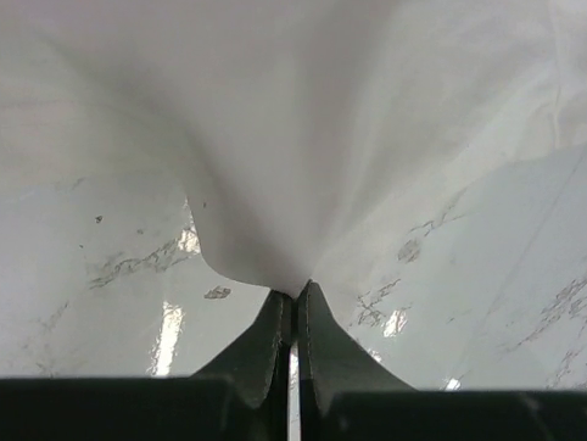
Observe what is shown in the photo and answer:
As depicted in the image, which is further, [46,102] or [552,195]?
[552,195]

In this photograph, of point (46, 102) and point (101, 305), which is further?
point (101, 305)

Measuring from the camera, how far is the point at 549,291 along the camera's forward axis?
0.29 m

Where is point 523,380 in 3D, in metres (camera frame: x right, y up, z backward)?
(0.168, -0.117, -0.340)

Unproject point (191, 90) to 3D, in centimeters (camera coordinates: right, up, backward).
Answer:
(-3.2, 4.1, -15.2)

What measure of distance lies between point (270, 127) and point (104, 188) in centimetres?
6.0

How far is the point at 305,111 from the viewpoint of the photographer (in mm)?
170

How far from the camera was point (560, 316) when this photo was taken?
311 millimetres

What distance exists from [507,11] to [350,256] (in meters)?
0.11

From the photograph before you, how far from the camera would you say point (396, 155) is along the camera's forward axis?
0.626 ft

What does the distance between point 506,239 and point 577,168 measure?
0.164 feet

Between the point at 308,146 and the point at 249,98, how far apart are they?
0.03 meters

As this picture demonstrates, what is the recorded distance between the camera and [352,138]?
0.18m

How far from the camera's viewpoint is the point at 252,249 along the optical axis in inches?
7.12

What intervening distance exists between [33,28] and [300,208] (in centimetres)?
10.4

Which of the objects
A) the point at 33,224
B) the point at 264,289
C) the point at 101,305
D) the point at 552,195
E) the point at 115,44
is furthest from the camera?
the point at 552,195

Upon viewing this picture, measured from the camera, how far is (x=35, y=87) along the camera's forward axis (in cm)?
14.0

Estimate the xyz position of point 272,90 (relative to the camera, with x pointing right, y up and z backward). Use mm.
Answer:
(-7, 44, -163)

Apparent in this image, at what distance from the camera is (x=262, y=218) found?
0.585 ft

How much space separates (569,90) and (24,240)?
0.724ft

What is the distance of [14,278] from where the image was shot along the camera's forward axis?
0.547ft

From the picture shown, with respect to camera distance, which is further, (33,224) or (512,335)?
(512,335)

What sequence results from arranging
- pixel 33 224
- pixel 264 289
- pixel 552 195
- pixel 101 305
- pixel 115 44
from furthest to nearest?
pixel 552 195, pixel 264 289, pixel 101 305, pixel 33 224, pixel 115 44
